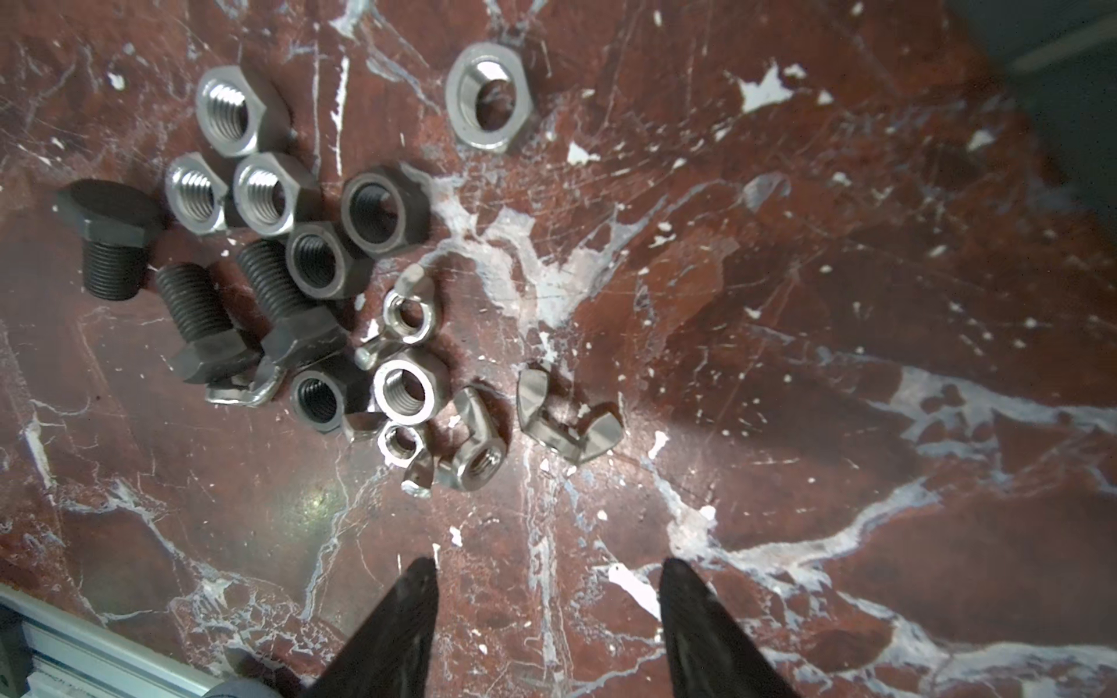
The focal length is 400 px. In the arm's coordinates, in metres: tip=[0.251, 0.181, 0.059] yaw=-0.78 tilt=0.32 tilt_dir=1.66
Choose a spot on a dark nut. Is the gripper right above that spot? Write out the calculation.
Dark nut: at (331, 282)
Going straight down, the gripper lands at: (575, 464)
Error right in the image ~ -0.081 m
Error up in the image ~ 0.061 m
Image right, in the arm's axes = (cos(yaw), sin(yaw)) = (cos(-0.78), sin(-0.78)) = (0.711, -0.703)
Image up, in the arm's axes = (-sin(yaw), cos(yaw)) = (0.703, 0.711)
Move = error right * image right + error up * image up = -0.081 * (0.711, -0.703) + 0.061 * (0.703, 0.711) = (-0.015, 0.100) m
New position = tip + move = (0.251, 0.181) + (-0.015, 0.100) = (0.236, 0.281) m
Distance to move = sqrt((-0.015)**2 + 0.100**2) = 0.101 m
Lined up (within 0.02 m)? 0.101 >= 0.02, so no
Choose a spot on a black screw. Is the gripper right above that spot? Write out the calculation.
Black screw: at (114, 214)
Going straight down, the gripper lands at: (575, 464)
Error right in the image ~ -0.164 m
Error up in the image ~ 0.082 m
Image right, in the arm's axes = (cos(yaw), sin(yaw)) = (cos(-0.78), sin(-0.78)) = (0.711, -0.703)
Image up, in the arm's axes = (-sin(yaw), cos(yaw)) = (0.703, 0.711)
Move = error right * image right + error up * image up = -0.164 * (0.711, -0.703) + 0.082 * (0.703, 0.711) = (-0.059, 0.174) m
New position = tip + move = (0.251, 0.181) + (-0.059, 0.174) = (0.192, 0.355) m
Distance to move = sqrt((-0.059)**2 + 0.174**2) = 0.184 m
Lined up (within 0.02 m)? 0.184 >= 0.02, so no
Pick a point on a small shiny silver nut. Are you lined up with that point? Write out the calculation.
Small shiny silver nut: at (238, 103)
Going straight down, the gripper lands at: (575, 464)
Error right in the image ~ -0.115 m
Error up in the image ~ 0.114 m
Image right, in the arm's axes = (cos(yaw), sin(yaw)) = (cos(-0.78), sin(-0.78)) = (0.711, -0.703)
Image up, in the arm's axes = (-sin(yaw), cos(yaw)) = (0.703, 0.711)
Move = error right * image right + error up * image up = -0.115 * (0.711, -0.703) + 0.114 * (0.703, 0.711) = (-0.002, 0.162) m
New position = tip + move = (0.251, 0.181) + (-0.002, 0.162) = (0.249, 0.343) m
Distance to move = sqrt((-0.002)**2 + 0.162**2) = 0.162 m
Lined up (within 0.02 m)? 0.162 >= 0.02, so no
